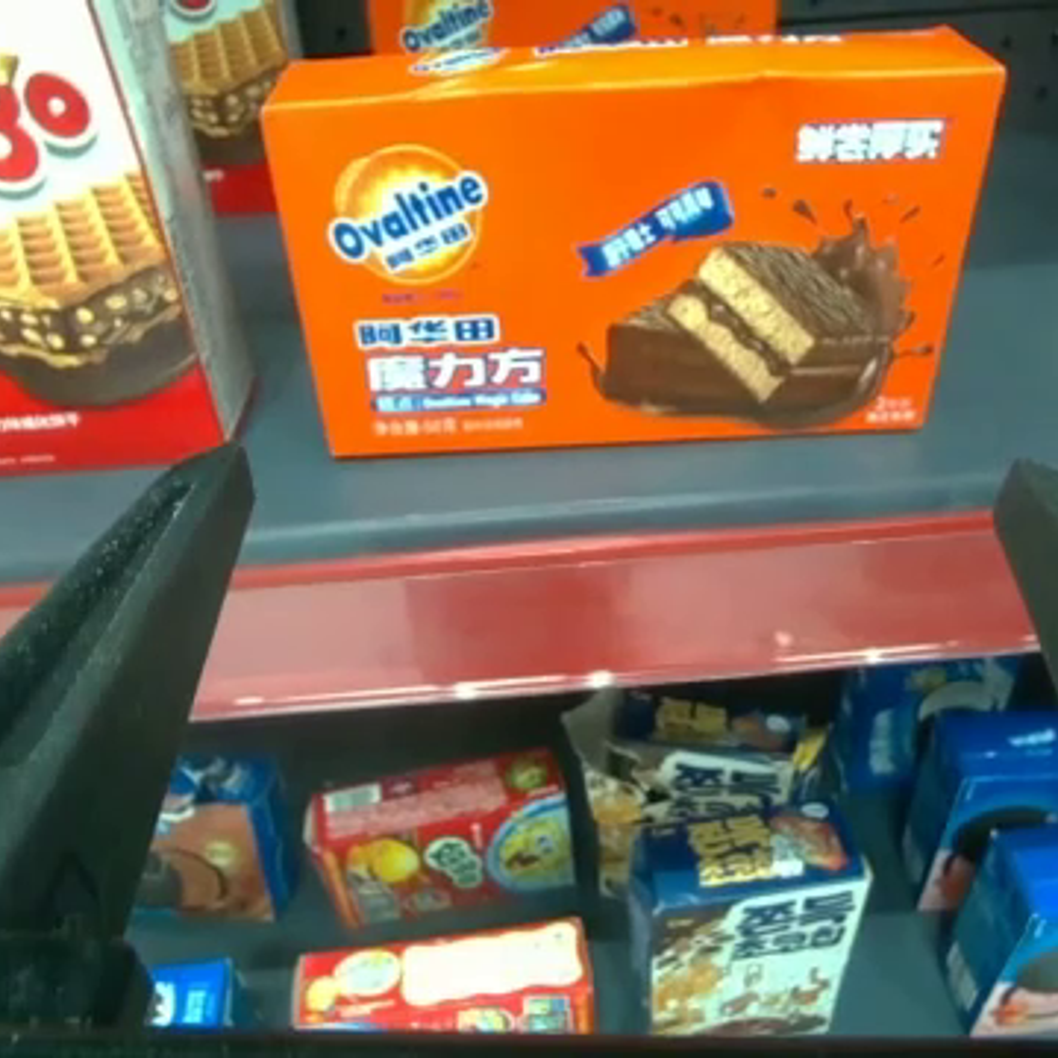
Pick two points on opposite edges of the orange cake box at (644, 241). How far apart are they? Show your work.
Actual size ≈ 17.3 cm
Opposite edges: (293, 259), (968, 226)
Size in pixels = √((968 - 293)² + (259 - 226)²) = 676 px
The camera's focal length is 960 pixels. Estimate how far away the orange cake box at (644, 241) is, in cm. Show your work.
Depth = focal length × actual size / size in pixels = 960 × 17.3 / 676 = 24.6 cm
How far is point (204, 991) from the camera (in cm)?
50.2
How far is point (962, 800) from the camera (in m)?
0.543
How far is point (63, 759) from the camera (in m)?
0.078
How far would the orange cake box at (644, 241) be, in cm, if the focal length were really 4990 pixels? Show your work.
Depth = focal length × actual size / size in pixels = 4990 × 17.3 / 676 = 127.7 cm
